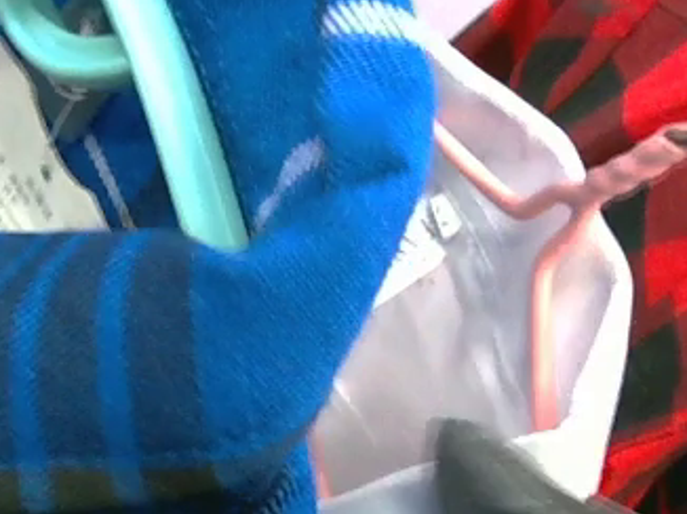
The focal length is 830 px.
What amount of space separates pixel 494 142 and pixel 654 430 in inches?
3.32

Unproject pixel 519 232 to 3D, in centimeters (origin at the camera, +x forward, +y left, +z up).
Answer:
(15.9, -3.3, 0.4)

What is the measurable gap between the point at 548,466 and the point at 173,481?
59mm

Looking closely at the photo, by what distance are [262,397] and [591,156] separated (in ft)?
0.72

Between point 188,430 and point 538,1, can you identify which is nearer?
point 188,430

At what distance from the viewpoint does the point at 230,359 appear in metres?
0.09

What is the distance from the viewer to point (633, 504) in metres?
0.22

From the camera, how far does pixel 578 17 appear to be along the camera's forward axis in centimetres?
31.6

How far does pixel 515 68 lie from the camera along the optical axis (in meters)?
0.34

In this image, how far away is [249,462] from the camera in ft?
0.30

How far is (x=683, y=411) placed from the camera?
198mm

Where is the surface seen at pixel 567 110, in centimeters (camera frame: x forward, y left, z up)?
(30.3, -7.9, 5.1)

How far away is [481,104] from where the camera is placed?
6.54 inches

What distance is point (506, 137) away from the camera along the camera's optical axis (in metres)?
0.16

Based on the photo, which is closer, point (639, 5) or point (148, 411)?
point (148, 411)

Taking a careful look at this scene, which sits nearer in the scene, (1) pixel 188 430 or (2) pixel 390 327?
(1) pixel 188 430
